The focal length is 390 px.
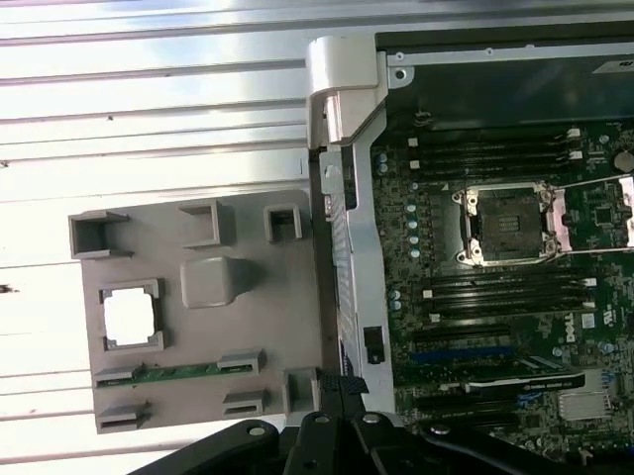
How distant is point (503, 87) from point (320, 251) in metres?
0.20

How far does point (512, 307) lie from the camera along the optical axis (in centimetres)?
35.9

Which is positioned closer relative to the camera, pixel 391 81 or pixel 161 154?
pixel 391 81

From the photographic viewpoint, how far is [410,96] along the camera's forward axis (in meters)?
0.28

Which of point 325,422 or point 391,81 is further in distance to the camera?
point 391,81

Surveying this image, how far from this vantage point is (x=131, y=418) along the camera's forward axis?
13.26 inches

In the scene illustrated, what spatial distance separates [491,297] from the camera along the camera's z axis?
359 mm

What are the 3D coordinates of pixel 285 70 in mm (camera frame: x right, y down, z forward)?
(-29, -169, 382)

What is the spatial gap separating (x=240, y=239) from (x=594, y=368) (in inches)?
13.80

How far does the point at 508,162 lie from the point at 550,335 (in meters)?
0.17

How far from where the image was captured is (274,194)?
14.63 inches

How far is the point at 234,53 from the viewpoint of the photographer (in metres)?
0.38

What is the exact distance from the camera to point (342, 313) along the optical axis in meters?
0.29

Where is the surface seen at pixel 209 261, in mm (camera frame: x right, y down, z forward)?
(-62, 11, 231)

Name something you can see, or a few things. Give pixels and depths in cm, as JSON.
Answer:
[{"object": "grey holder", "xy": [268, 327], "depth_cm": 36.6}, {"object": "cpu", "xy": [131, 319], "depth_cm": 34.9}]

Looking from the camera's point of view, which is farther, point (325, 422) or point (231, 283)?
point (231, 283)

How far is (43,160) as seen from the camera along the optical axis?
37.4 centimetres

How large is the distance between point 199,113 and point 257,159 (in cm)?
7.2
